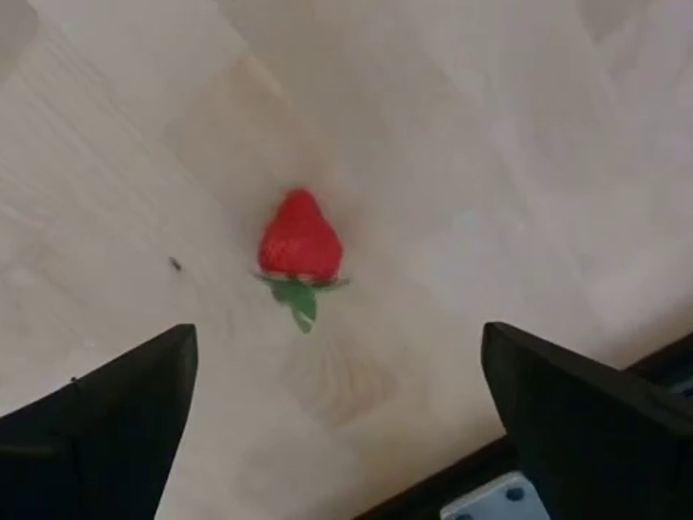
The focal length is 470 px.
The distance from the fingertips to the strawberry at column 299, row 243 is 2.6 in.
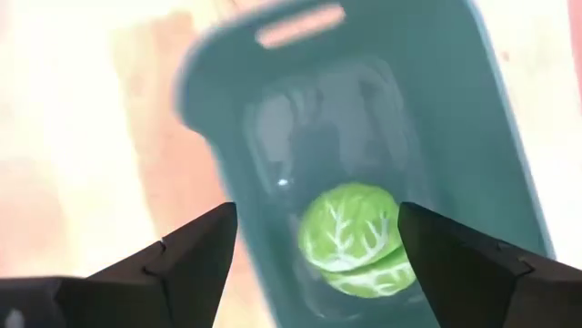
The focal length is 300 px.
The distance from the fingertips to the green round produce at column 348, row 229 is 0.8 in.
